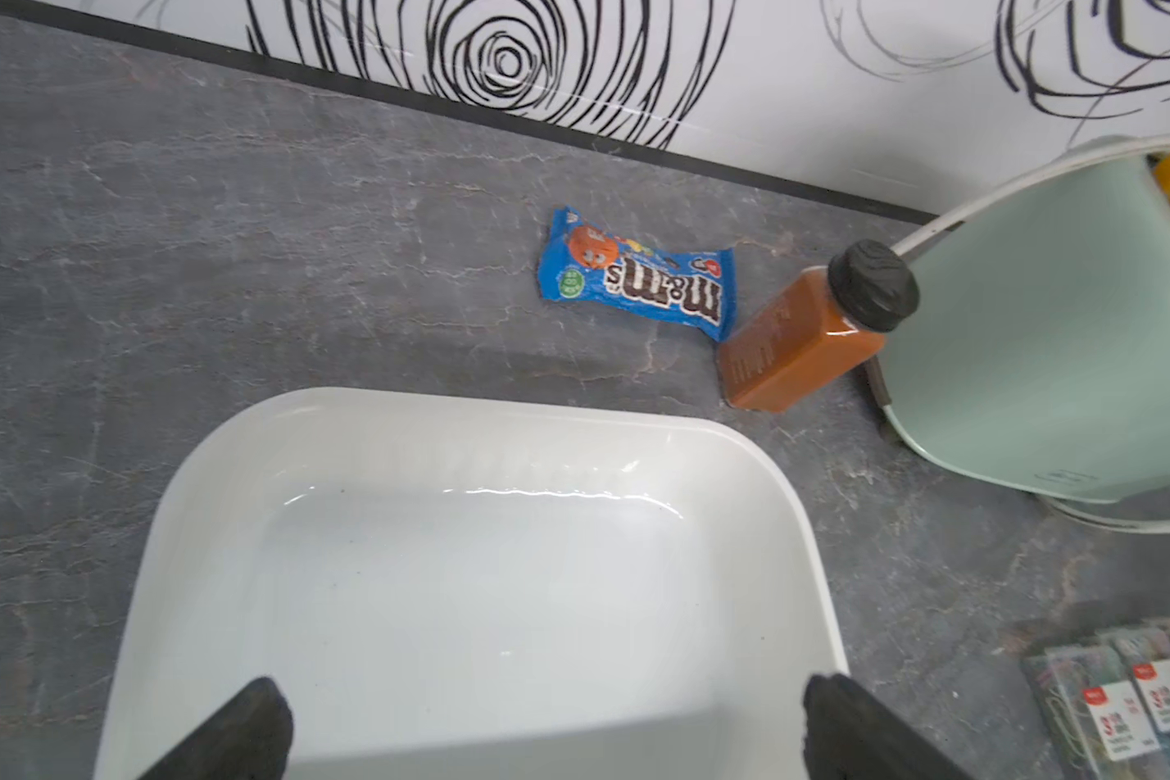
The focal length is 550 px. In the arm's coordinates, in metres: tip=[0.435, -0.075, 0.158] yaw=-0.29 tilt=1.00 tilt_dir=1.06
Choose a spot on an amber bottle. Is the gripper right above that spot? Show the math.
Amber bottle: pixel (822, 328)
Spot straight below the gripper: (425, 705)
Error right in the picture ~ 0.168 m
Error up in the picture ~ 0.153 m
Picture right, in the arm's axes = (cos(yaw), sin(yaw)) = (cos(-0.29), sin(-0.29)) = (0.958, -0.286)
Picture up, in the arm's axes = (-sin(yaw), cos(yaw)) = (0.286, 0.958)
Move = error right * picture right + error up * picture up = 0.168 * (0.958, -0.286) + 0.153 * (0.286, 0.958) = (0.205, 0.099) m
Goal = tip + move = (0.435, -0.075) + (0.205, 0.099) = (0.640, 0.024) m
Distance to move = sqrt(0.205**2 + 0.099**2) = 0.228 m
Lined up (within 0.02 m)? 0.228 >= 0.02, so no
